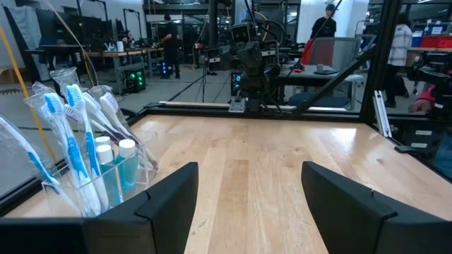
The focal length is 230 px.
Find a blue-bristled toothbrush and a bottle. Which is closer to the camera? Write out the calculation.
Blue-bristled toothbrush: pixel (33, 156), depth: about 25.6 cm
Bottle: pixel (126, 161), depth: about 33.9 cm
Depths: 25.6 < 33.9
Answer: blue-bristled toothbrush
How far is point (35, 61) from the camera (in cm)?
411.5
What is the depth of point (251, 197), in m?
0.37
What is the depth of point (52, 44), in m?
3.61
